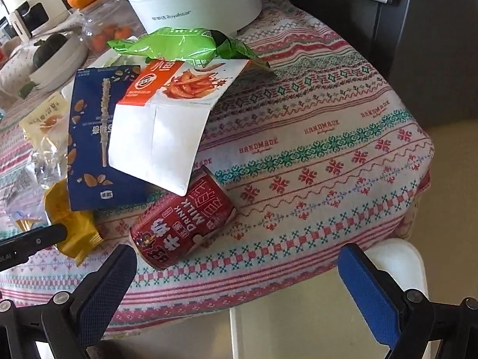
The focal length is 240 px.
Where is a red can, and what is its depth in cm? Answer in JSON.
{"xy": [186, 219], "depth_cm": 17.5}
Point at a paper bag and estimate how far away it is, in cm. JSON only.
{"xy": [158, 140], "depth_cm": 19.0}
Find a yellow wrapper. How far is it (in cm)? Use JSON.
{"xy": [74, 226], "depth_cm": 21.5}
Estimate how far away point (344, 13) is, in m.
0.397
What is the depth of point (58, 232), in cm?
18.3
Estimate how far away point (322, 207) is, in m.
0.200
